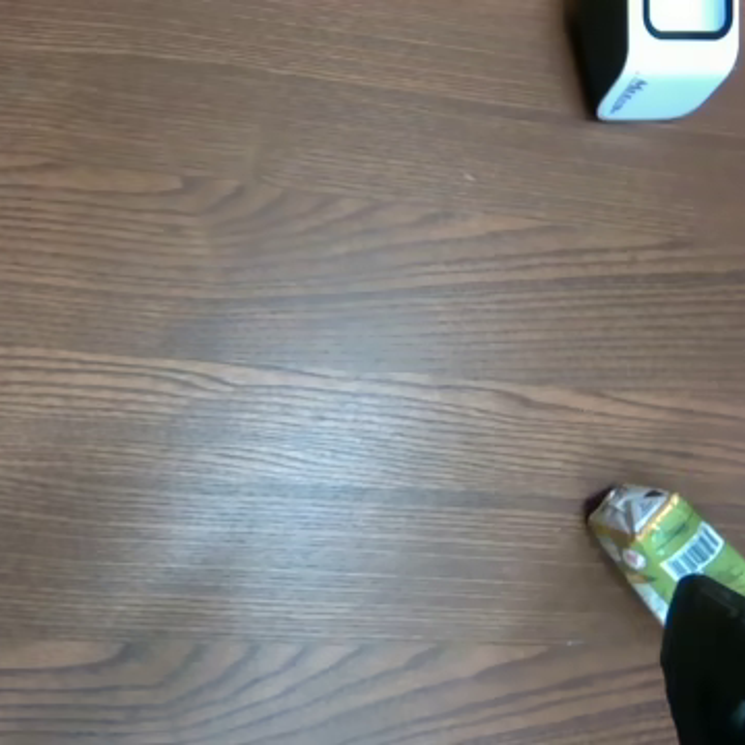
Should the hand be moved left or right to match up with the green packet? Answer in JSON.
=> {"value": "right"}
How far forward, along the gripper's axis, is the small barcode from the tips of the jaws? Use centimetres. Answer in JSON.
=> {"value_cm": 22.6}
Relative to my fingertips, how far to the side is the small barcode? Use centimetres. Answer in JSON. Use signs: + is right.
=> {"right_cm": 22.9}
